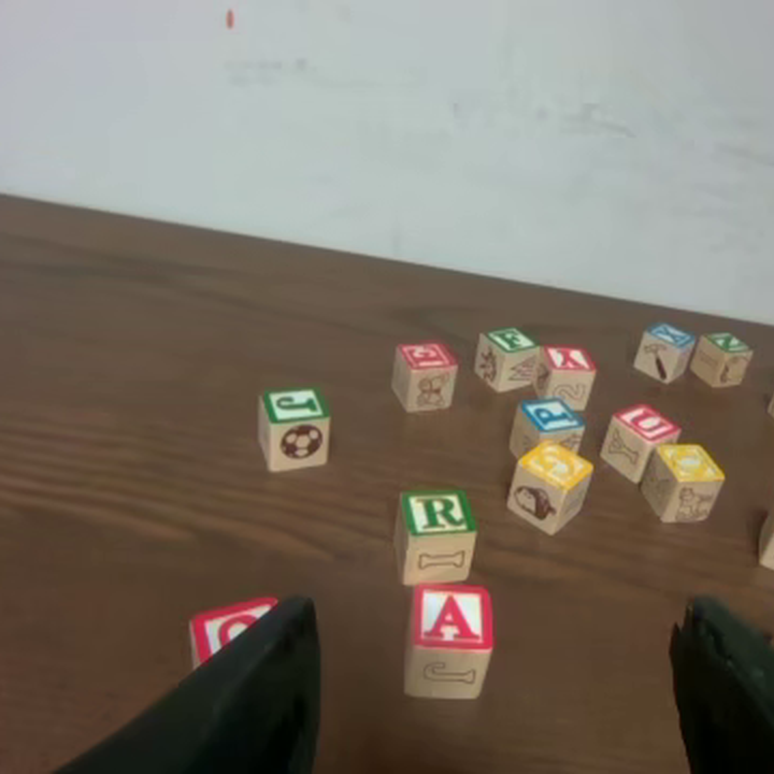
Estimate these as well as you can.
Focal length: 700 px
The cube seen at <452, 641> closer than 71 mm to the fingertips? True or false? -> false
